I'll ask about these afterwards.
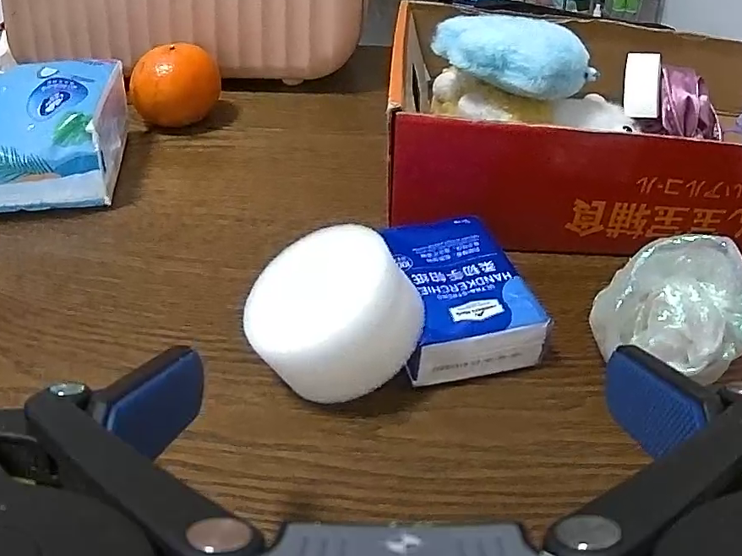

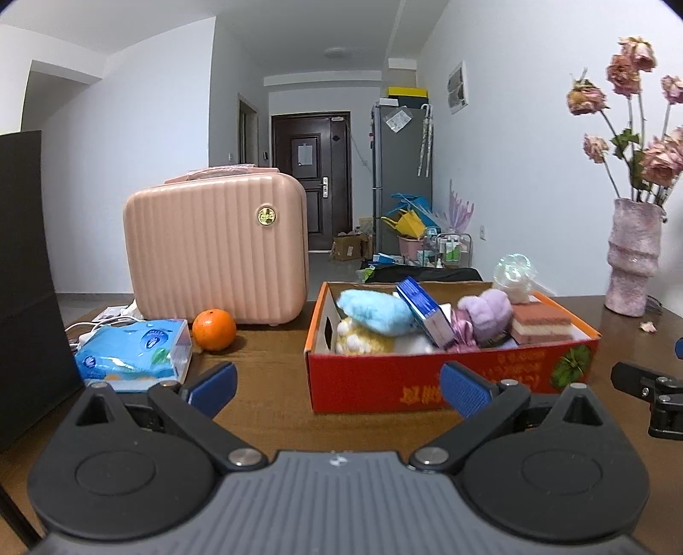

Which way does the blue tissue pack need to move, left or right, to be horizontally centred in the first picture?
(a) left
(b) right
(a) left
